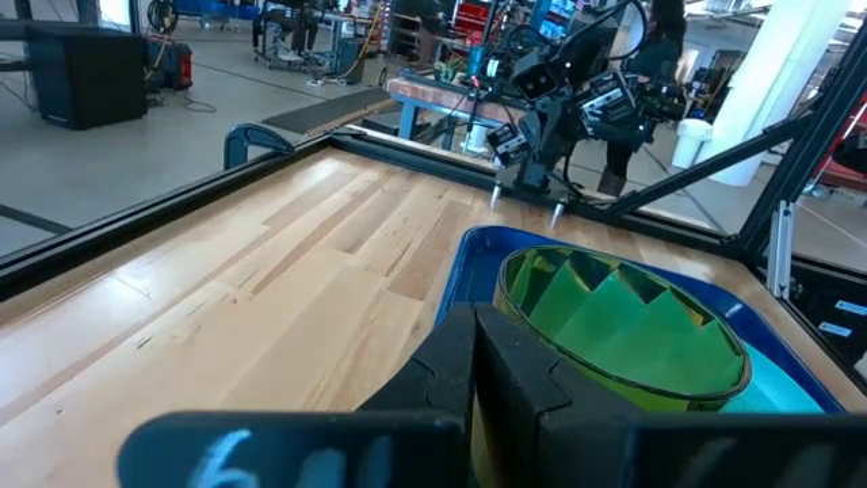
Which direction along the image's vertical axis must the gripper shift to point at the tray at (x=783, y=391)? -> Down.
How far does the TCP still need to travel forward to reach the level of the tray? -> About 20.3 cm.
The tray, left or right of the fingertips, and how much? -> 27.7 cm right.
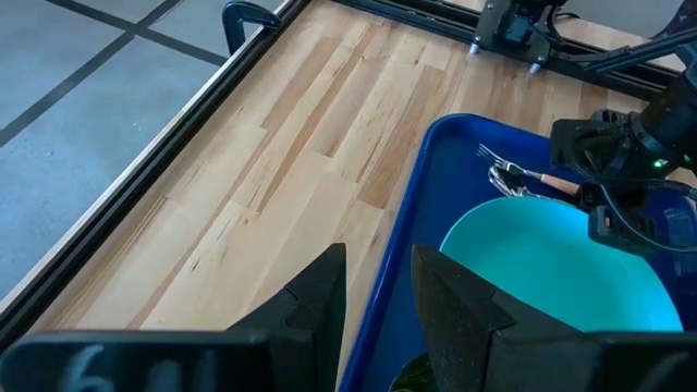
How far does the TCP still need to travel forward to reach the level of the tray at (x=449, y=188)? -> About 34.6 cm.
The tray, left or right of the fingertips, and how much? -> 11.8 cm right.
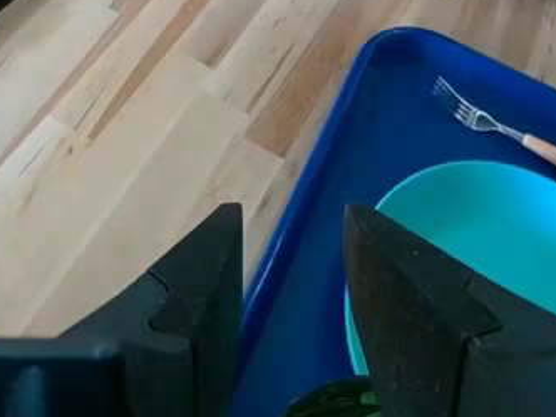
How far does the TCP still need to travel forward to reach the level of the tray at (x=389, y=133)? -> About 35.2 cm.
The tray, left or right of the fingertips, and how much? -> 11.0 cm right.
